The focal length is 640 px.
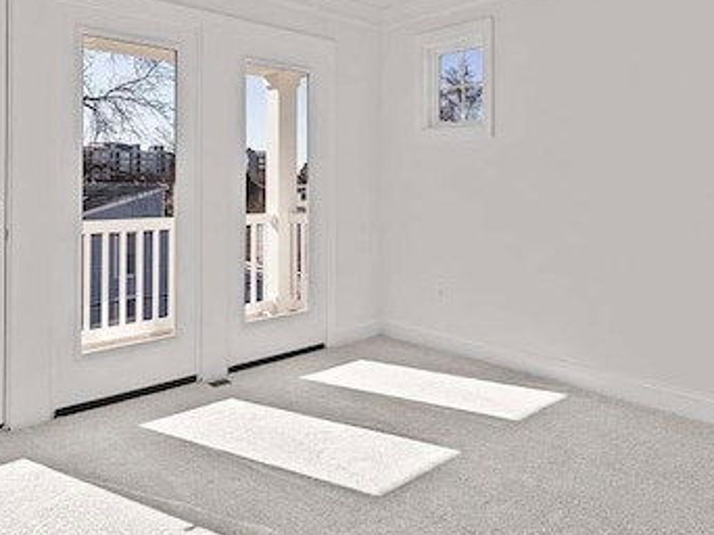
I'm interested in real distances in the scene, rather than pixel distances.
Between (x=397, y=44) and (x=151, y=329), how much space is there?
8.91 ft

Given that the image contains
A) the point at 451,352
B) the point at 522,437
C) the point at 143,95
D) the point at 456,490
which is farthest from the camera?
the point at 451,352

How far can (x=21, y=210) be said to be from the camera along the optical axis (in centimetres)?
339

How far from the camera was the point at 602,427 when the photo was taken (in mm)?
3223

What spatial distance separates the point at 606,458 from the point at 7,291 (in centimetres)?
298

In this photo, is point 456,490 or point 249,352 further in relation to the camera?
point 249,352

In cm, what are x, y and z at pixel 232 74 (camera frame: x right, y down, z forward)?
(-77, -123, 410)

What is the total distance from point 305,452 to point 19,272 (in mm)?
1703

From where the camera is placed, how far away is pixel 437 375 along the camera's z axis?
163 inches

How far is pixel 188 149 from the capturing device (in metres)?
3.97

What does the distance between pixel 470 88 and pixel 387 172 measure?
0.97 metres

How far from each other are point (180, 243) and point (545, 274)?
2.26 meters

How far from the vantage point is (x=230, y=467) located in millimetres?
2924

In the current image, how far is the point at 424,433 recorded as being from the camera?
126 inches

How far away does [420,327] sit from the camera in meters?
4.87

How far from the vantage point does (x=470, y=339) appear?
4.50 meters

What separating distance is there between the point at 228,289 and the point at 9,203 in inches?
52.5

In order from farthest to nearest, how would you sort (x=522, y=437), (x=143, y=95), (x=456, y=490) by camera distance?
1. (x=143, y=95)
2. (x=522, y=437)
3. (x=456, y=490)

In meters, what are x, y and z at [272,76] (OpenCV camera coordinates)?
(-0.59, -1.38, 4.61)

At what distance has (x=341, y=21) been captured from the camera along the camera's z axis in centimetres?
472

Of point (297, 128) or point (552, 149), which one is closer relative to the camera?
point (552, 149)

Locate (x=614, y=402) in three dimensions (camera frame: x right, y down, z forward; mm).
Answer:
(1464, 755, 3570)
